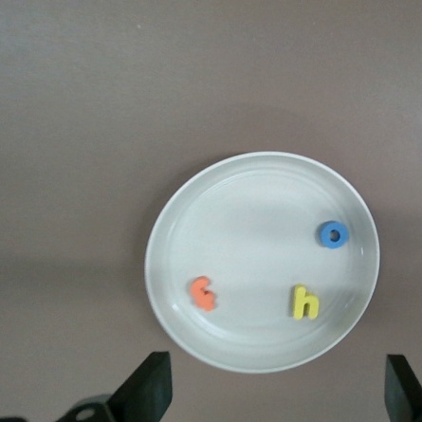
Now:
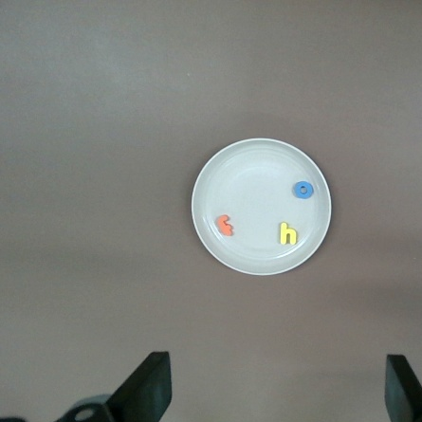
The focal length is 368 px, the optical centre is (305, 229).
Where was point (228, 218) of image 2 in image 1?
[208, 282]
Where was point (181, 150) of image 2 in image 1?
[123, 166]
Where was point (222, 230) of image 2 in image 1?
[198, 303]
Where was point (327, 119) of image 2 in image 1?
[375, 123]
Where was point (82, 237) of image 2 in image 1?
out of view
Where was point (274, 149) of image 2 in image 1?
[292, 169]
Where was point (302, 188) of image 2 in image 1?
[333, 232]
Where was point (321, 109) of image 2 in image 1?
[367, 106]
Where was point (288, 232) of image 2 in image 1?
[307, 301]
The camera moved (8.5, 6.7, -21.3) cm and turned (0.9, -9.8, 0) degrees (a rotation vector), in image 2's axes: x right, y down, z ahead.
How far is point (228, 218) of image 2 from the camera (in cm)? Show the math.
Same point in image 1: (208, 282)
Lens distortion: small
With the camera's turn undone = (208, 282) rotated by (-0.9, 9.8, 0) degrees = (273, 286)
Shift in y = 286 - 218 = 68 px
Pixels from centre = 286 - 229 = 57 px
Depth = (focal length * move down - pixels from centre * move ahead) / shift = (368 * 6.7 - 57 * (-21.3)) / 68 = (2465.6 - (-1214.1)) / 68 = 3679.7 / 68 = 54.1 cm
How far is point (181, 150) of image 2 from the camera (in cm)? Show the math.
Same point in image 1: (123, 166)
Lens distortion: small
With the camera's turn undone = (123, 166) rotated by (-0.9, 9.8, 0) degrees = (196, 176)
Shift in y = 176 - 150 = 26 px
Pixels from centre = 176 - 229 = -53 px
Depth = (focal length * move down - pixels from centre * move ahead) / shift = (368 * 6.7 - (-53) * (-21.3)) / 26 = (2465.6 - 1128.9) / 26 = 1336.7 / 26 = 51.4 cm
